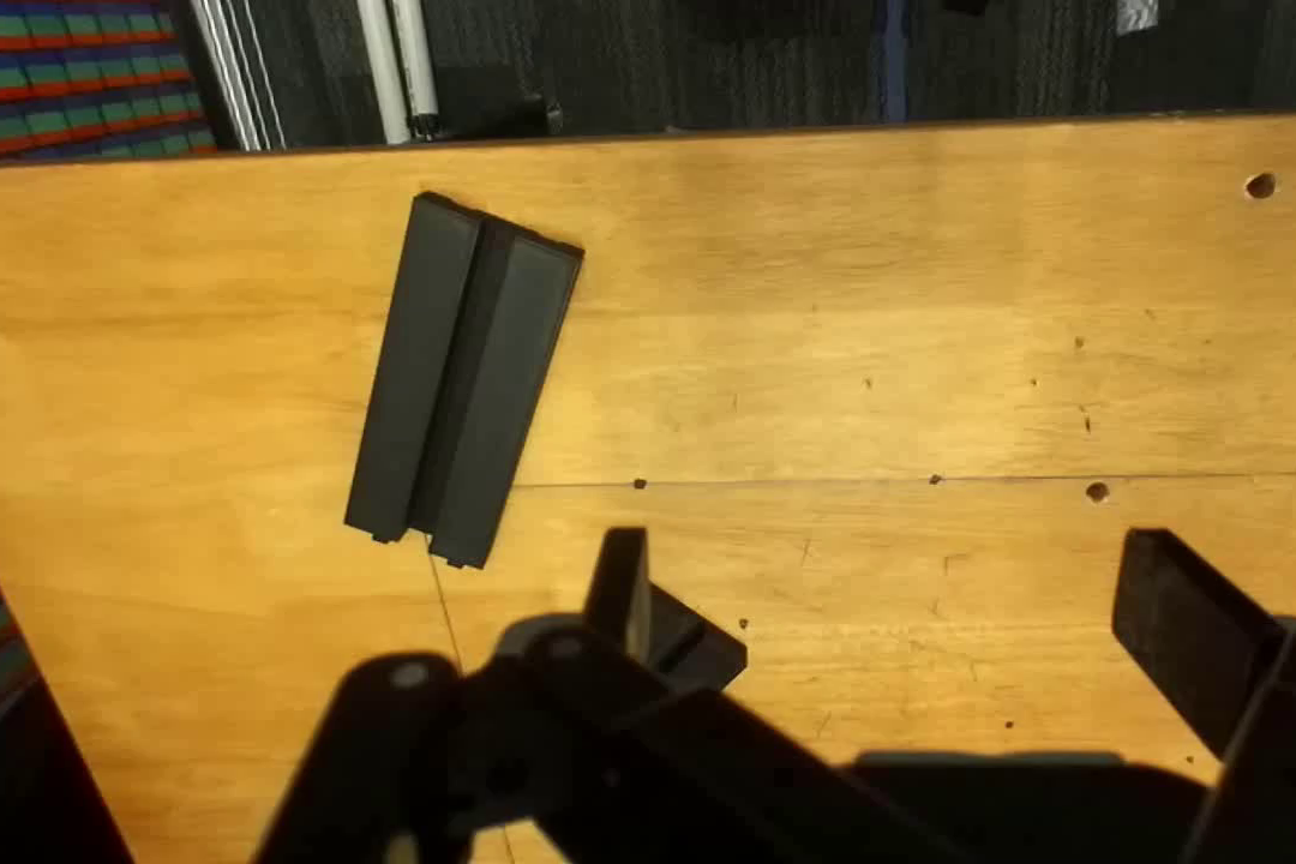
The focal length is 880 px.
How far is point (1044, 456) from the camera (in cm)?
37.1
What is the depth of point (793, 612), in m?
0.414
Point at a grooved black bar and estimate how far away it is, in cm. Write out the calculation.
Position in the image: (442, 226)
Edge pixels: (379, 361), (441, 376)
Span in pixels = √((441 - 379)² + (376 - 361)²) = 64 px
Actual span ≈ 2.5 cm
Distance from the camera = focal length · actual span / span in pixels = 880 · 2.5 / 64 = 34.4 cm
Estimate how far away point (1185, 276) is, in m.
0.334
